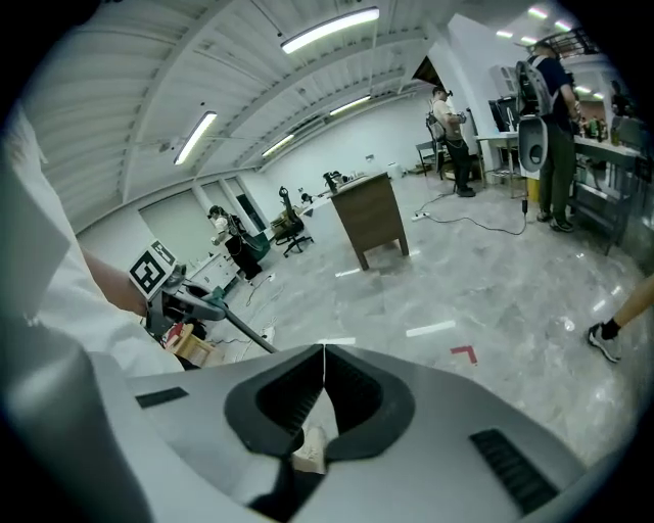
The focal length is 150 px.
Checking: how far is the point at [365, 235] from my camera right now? Its depth is about 1.251 m.
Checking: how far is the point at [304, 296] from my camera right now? Its depth is about 1.547 m.
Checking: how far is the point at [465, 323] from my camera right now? Its depth is about 0.642 m.
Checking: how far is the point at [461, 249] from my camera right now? Its depth is about 1.028 m.
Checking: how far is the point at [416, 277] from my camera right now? Its depth is about 1.069 m.
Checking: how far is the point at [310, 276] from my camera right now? Its depth is about 1.835 m.
